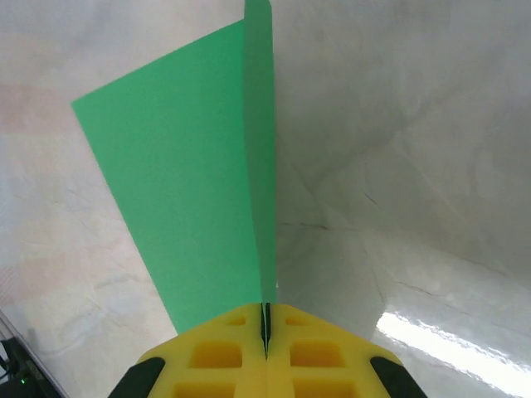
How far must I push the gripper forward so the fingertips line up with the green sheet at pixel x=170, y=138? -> That'd be 40 millimetres.
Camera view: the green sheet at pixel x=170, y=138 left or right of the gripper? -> Hmm, left.
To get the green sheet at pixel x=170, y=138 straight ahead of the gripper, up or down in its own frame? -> It's up in the gripper's frame.
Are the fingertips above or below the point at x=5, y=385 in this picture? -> The fingertips appear above the point at x=5, y=385 in the picture.
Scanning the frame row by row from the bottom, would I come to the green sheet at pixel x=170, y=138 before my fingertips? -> No.
